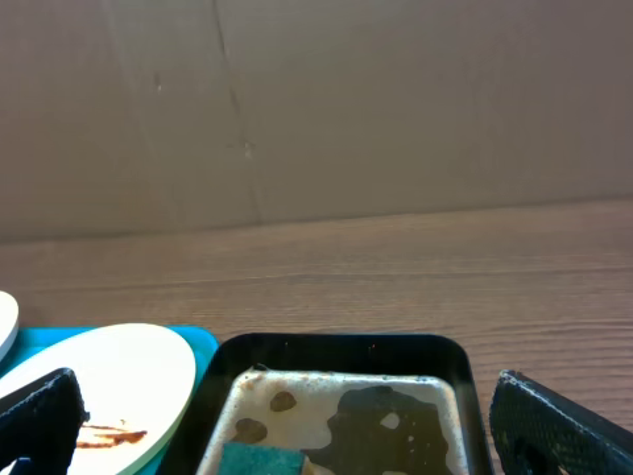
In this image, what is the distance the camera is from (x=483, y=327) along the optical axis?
38.3 cm

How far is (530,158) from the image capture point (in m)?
0.561

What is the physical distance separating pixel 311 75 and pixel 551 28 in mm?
272

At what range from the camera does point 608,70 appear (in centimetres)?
50.5

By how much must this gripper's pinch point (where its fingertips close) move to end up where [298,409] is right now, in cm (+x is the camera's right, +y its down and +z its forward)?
(-0.6, 9.3, 22.2)

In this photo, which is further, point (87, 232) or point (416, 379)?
point (87, 232)

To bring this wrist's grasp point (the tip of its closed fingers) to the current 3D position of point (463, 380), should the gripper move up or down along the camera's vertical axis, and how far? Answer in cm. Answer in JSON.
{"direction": "down", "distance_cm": 6.5}

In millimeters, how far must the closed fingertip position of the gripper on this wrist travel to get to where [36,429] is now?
49

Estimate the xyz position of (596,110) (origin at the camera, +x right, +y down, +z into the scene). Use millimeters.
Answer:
(329, -150, 526)

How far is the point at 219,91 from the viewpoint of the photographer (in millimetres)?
558

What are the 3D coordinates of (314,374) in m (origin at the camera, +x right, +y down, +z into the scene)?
(-0.002, 0.109, 0.344)

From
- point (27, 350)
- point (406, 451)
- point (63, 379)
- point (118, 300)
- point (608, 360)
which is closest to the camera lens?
point (63, 379)

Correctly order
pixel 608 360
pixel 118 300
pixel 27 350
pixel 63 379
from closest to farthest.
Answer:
pixel 63 379
pixel 608 360
pixel 27 350
pixel 118 300

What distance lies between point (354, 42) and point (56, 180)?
502mm

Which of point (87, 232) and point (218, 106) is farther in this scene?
point (87, 232)

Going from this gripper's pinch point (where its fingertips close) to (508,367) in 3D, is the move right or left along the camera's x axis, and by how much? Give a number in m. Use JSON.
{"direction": "right", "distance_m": 0.154}

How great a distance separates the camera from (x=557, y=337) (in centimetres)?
36.4

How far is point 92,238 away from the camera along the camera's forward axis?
69.5 centimetres

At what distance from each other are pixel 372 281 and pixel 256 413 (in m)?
0.206

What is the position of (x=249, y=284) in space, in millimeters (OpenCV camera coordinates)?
(-79, 55, 499)

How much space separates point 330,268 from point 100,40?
1.392ft

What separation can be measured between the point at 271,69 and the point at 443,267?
0.320 metres

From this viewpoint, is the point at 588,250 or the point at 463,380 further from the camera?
the point at 588,250

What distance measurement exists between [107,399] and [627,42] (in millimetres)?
639

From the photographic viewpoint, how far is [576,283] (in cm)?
42.6

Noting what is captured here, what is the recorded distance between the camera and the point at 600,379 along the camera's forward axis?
320mm

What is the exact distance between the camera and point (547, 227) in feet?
1.748
